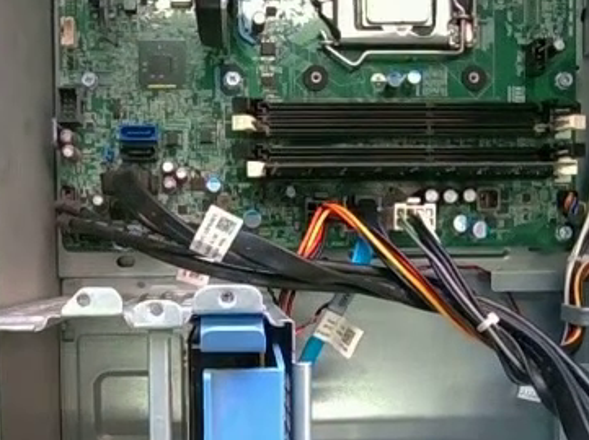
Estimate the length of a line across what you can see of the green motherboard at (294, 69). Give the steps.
Actual size ≈ 24.3 cm
Edges: (57, 69), (575, 69)
Size in the image = 575 − 57 = 518 px
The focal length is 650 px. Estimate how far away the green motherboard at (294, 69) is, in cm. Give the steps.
Distance from the camera = focal length × actual size / size in the image = 650 × 24.3 / 518 = 30.5 cm
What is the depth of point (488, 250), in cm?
31.2
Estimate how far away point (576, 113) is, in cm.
29.3
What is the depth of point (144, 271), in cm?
31.2
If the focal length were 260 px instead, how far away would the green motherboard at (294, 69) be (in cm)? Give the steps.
Distance from the camera = focal length × actual size / size in the image = 260 × 24.3 / 518 = 12.2 cm
